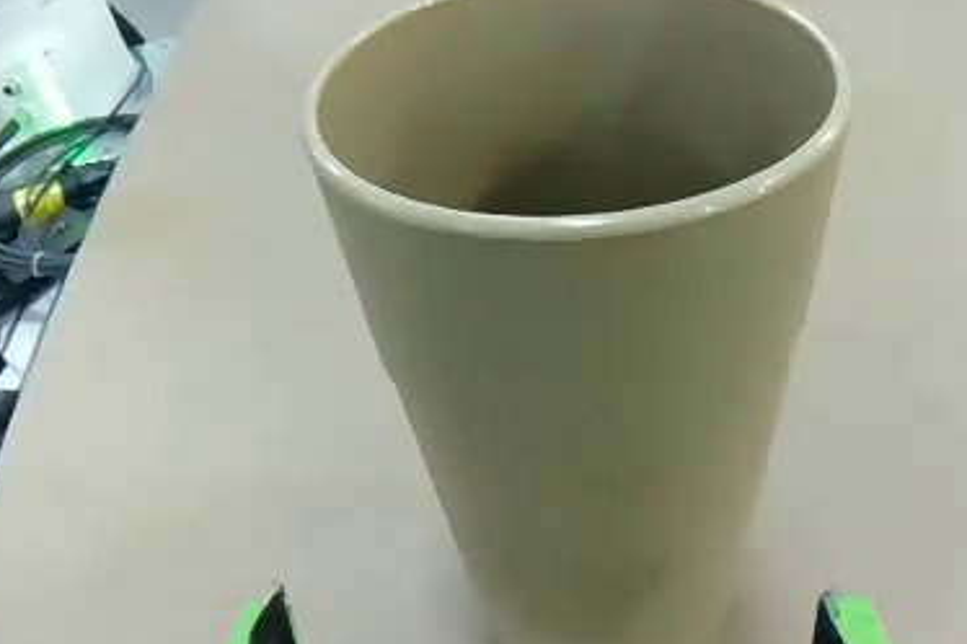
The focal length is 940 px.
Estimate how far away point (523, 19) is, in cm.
17.9
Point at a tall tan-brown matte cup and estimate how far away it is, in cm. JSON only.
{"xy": [577, 169], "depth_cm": 20.1}
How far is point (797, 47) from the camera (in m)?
0.152
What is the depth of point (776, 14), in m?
0.155
